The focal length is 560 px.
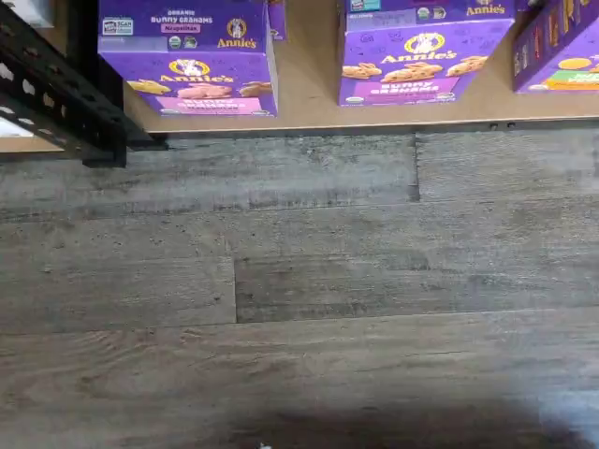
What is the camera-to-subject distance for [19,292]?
0.718 meters

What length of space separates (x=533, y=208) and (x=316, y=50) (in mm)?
334

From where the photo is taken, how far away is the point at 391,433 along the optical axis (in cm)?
69.2

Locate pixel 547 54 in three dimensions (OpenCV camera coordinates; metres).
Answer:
(0.237, -0.177, 0.560)

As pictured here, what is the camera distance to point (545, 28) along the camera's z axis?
1.859ft

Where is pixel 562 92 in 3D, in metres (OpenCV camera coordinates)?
(0.290, -0.162, 0.648)

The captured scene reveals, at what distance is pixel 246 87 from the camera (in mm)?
546

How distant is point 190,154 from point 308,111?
0.567ft

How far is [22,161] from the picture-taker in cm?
73.5

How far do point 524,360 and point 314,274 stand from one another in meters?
0.277

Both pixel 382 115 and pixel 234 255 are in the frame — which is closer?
pixel 382 115

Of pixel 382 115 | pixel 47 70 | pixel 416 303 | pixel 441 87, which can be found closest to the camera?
pixel 47 70

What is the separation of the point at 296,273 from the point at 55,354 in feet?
1.040

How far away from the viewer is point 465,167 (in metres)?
0.722

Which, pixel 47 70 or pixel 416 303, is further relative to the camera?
pixel 416 303

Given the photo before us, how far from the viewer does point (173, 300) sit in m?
0.714

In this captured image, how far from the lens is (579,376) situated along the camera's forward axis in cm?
69.4

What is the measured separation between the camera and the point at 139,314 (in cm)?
71.4

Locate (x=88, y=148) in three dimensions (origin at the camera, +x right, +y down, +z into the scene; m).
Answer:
(-0.248, -0.098, 0.642)

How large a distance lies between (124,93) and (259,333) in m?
0.330

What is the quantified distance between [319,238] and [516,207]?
25.1 centimetres

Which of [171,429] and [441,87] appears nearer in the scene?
[441,87]

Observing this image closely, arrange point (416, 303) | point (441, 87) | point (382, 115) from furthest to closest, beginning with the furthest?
point (416, 303), point (382, 115), point (441, 87)
